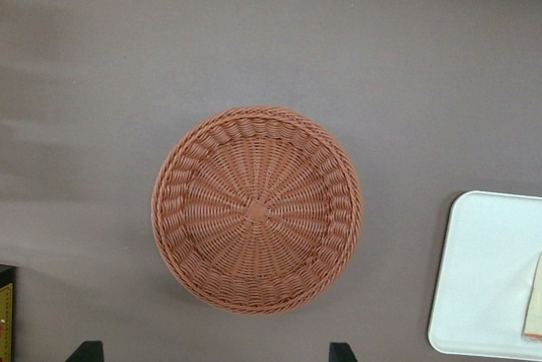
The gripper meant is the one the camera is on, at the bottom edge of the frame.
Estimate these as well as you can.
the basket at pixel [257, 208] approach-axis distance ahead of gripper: 0.413 meters.
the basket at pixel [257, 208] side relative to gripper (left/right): Right.
